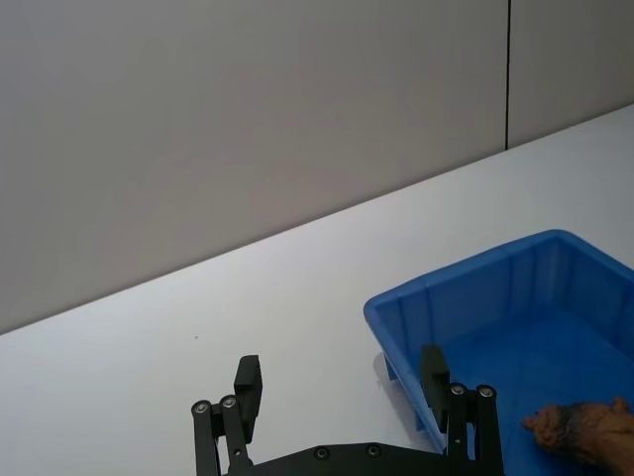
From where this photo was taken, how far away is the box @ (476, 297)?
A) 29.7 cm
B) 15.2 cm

A)

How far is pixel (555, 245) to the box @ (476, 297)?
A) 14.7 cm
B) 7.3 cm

B)

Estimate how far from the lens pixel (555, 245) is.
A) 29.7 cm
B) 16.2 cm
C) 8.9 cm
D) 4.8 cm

A)

